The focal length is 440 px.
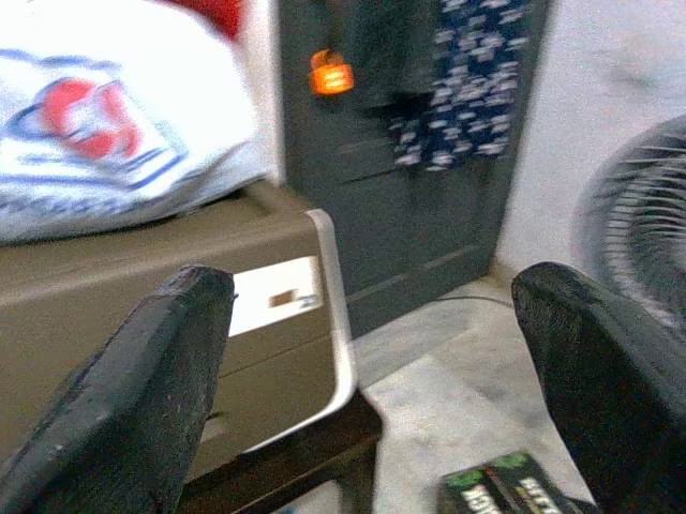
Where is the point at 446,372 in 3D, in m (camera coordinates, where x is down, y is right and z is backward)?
(0.305, 0.265, -1.120)

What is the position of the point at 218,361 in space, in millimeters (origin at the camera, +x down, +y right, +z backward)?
(24, -27, -95)

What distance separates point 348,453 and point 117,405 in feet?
1.607

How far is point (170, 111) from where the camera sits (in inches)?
14.80

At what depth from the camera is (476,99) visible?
3.335 ft

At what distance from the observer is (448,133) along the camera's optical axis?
3.029ft

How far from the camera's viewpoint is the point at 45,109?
322 mm

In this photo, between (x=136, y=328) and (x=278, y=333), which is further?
(x=278, y=333)

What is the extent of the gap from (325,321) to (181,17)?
0.320 meters

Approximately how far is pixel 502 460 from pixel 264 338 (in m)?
0.618

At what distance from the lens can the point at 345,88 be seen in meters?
0.825

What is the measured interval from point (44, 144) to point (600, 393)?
0.393 m

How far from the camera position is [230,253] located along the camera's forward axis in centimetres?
33.5

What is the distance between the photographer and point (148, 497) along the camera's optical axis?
0.210ft

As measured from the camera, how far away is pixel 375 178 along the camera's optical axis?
3.329 ft

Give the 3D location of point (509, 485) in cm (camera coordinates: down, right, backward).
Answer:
(39.3, 28.2, -73.6)

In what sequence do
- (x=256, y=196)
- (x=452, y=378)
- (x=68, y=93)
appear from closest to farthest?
(x=68, y=93) < (x=256, y=196) < (x=452, y=378)

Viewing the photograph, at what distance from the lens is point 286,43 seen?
76.5 cm

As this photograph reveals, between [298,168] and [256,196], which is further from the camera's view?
[298,168]

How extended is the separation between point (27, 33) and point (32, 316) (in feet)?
0.661

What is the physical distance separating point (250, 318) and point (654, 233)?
0.410 metres

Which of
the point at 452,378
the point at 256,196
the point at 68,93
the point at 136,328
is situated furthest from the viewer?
the point at 452,378

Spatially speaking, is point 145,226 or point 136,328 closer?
point 136,328
